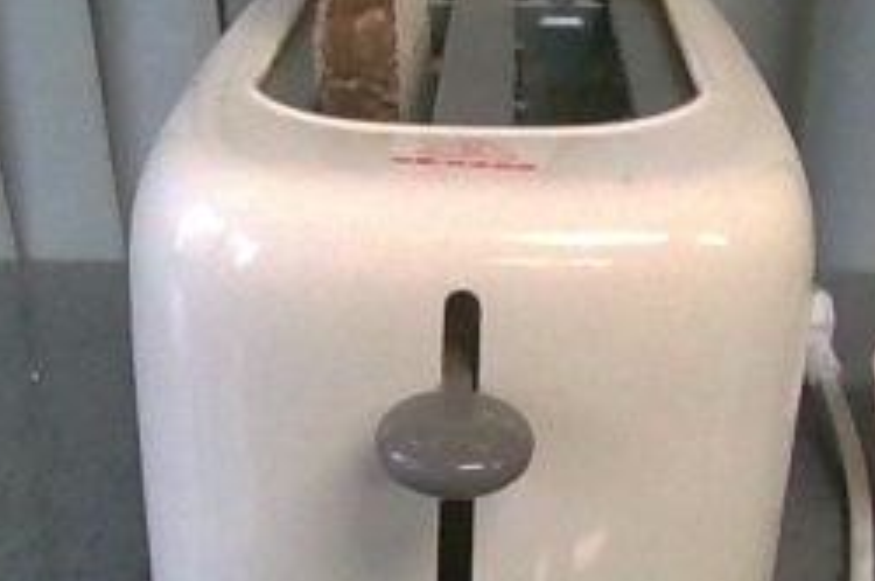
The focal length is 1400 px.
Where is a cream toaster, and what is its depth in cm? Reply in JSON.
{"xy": [470, 355], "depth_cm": 22.6}
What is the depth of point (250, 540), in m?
0.25
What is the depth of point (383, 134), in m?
0.24
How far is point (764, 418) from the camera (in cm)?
24.6
